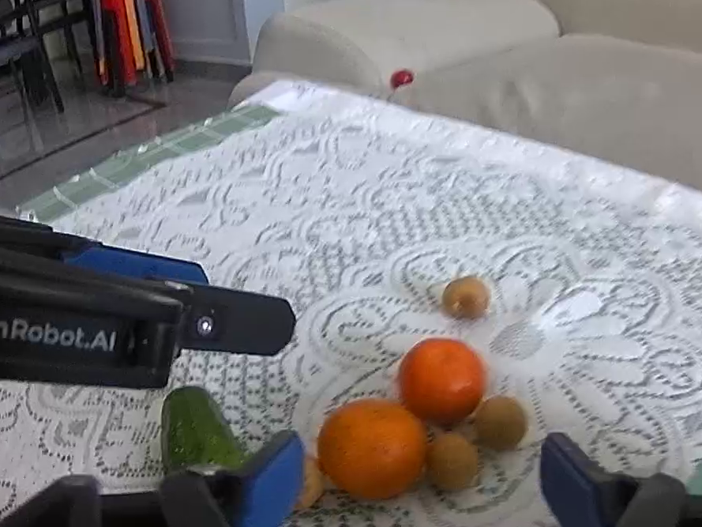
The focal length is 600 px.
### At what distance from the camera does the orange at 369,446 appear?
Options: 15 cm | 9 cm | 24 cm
24 cm

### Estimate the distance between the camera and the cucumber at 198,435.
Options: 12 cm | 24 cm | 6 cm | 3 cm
24 cm

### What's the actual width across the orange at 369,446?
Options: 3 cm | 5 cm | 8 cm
5 cm

